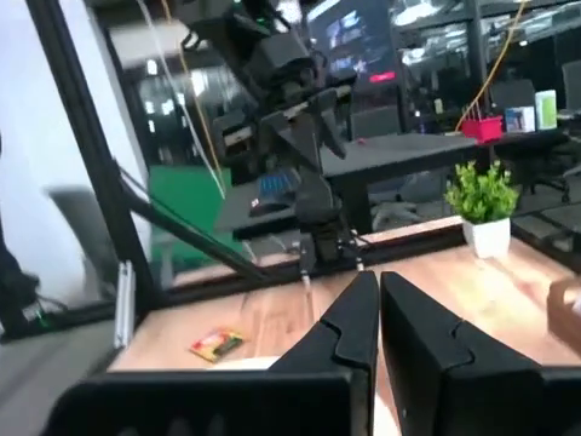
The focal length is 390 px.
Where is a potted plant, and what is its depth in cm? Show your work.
Location: (482, 195)
Opposite edges: (480, 174), (484, 256)
Span in pixels = sqrt((484 - 480)^2 + (256 - 174)^2) = 82 px
Actual span: about 15.0 cm
Depth = focal length * actual span / span in pixels = 390 * 15.0 / 82 = 71.3 cm
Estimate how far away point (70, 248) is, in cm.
275.1
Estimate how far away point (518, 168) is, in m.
3.698
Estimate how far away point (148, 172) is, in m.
3.430
